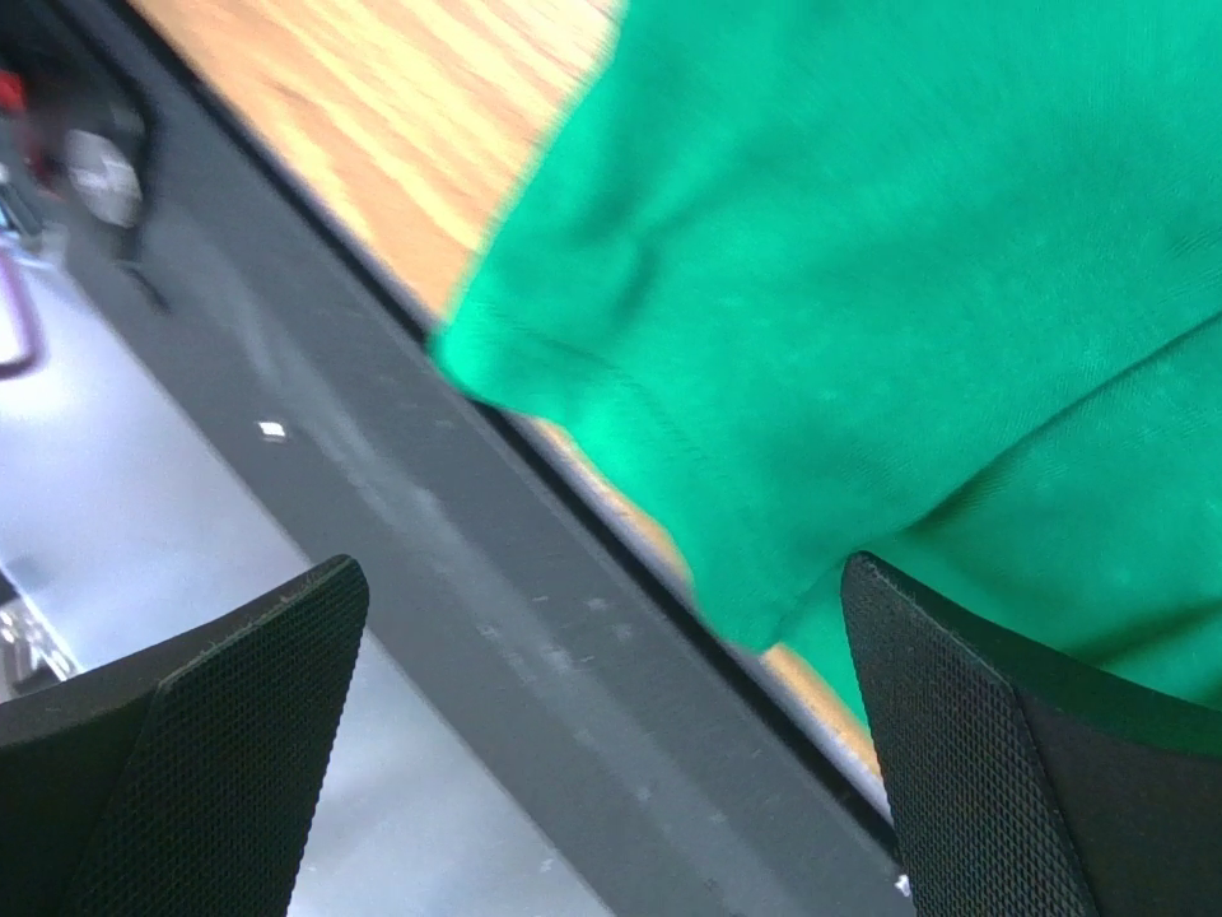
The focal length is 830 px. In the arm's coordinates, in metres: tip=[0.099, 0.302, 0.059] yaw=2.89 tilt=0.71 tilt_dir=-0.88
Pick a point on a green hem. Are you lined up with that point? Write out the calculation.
Green hem: at (1057, 287)
Spot straight below the gripper: (720, 481)
Offset right in the image ≈ 0.057 m
Offset up in the image ≈ 0.050 m
Image right, in the arm's axes = (cos(yaw), sin(yaw)) = (cos(2.89), sin(2.89)) = (-0.969, 0.249)
Image up, in the arm's axes = (-sin(yaw), cos(yaw)) = (-0.249, -0.969)
Move = offset right * image right + offset up * image up = 0.057 * (-0.969, 0.249) + 0.050 * (-0.249, -0.969) = (-0.068, -0.034) m
New position = tip + move = (0.099, 0.302) + (-0.068, -0.034) = (0.031, 0.268) m
Distance to move = sqrt((-0.068)^2 + (-0.034)^2) = 0.076 m
Lined up (within 0.02 m)? 0.076 >= 0.02, so no
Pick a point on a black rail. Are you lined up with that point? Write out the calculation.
Black rail: at (444, 554)
Spot straight below the gripper: (720, 481)
Offset right in the image ≈ -0.101 m
Offset up in the image ≈ -0.059 m
Image right, in the arm's axes = (cos(yaw), sin(yaw)) = (cos(2.89), sin(2.89)) = (-0.969, 0.249)
Image up, in the arm's axes = (-sin(yaw), cos(yaw)) = (-0.249, -0.969)
Move = offset right * image right + offset up * image up = -0.101 * (-0.969, 0.249) + (-0.059) * (-0.249, -0.969) = (0.113, 0.032) m
New position = tip + move = (0.099, 0.302) + (0.113, 0.032) = (0.212, 0.334) m
Distance to move = sqrt(0.113^2 + 0.032^2) = 0.117 m
Lined up (within 0.02 m)? 0.117 >= 0.02, so no
